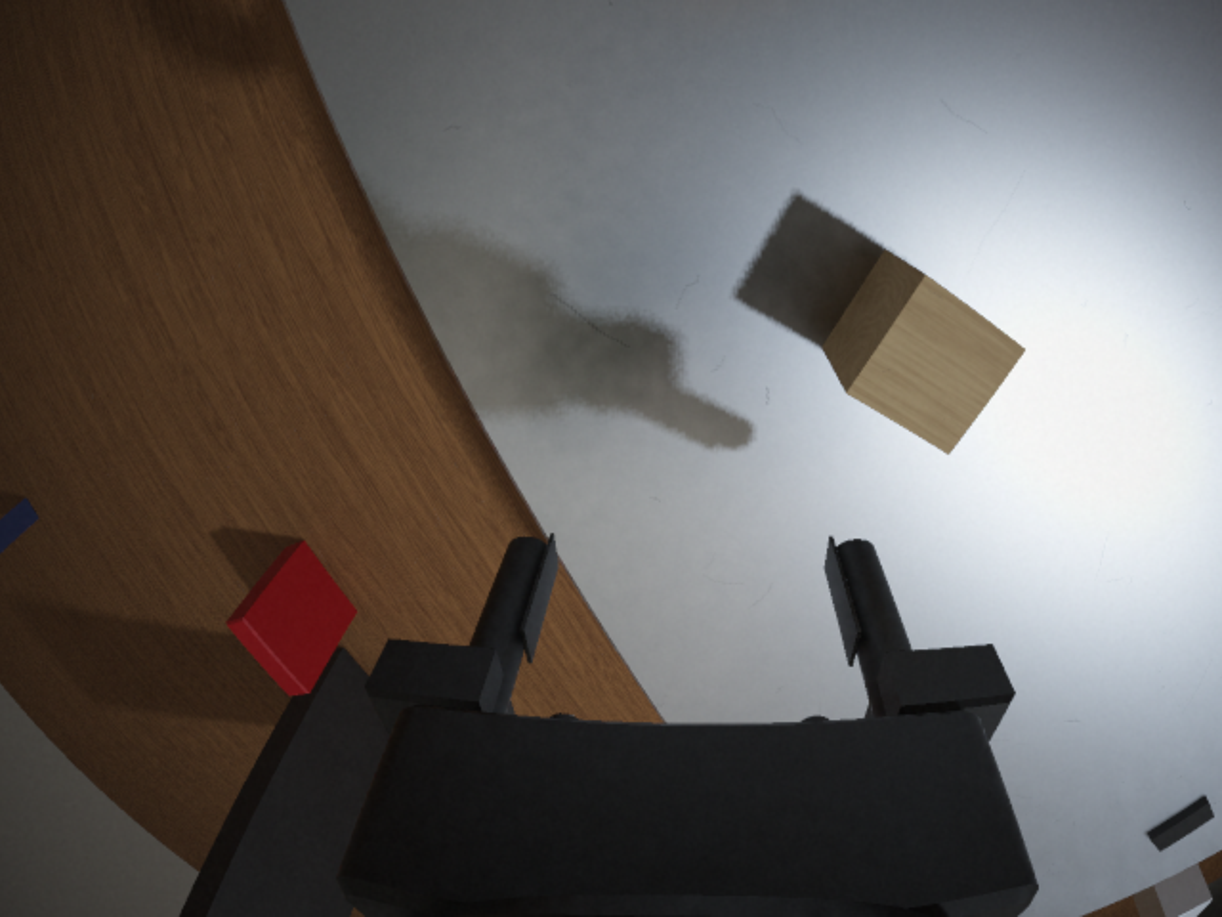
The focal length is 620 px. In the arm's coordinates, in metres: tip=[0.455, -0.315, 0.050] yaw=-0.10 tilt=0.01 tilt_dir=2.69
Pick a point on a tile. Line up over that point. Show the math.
Tile: pixel (1180, 824)
Spot straight below the gripper: (693, 477)
Offset right in the picture ≈ 0.348 m
Offset up in the picture ≈ -0.280 m
Picture right, in the arm's axes = (cos(yaw), sin(yaw)) = (cos(-0.10), sin(-0.10)) = (0.995, -0.100)
Picture up, in the arm's axes = (-sin(yaw), cos(yaw)) = (0.100, 0.995)
Move = offset right × picture right + offset up × picture up = 0.348 × (0.995, -0.100) + (-0.280) × (0.100, 0.995) = (0.318, -0.313) m
Goal = tip + move = (0.455, -0.315) + (0.318, -0.313) = (0.773, -0.628) m
Distance to move = √(0.318² + (-0.313)²) = 0.446 m
Lined up to begin with (within 0.02 m)? 0.446 ≥ 0.02, so no
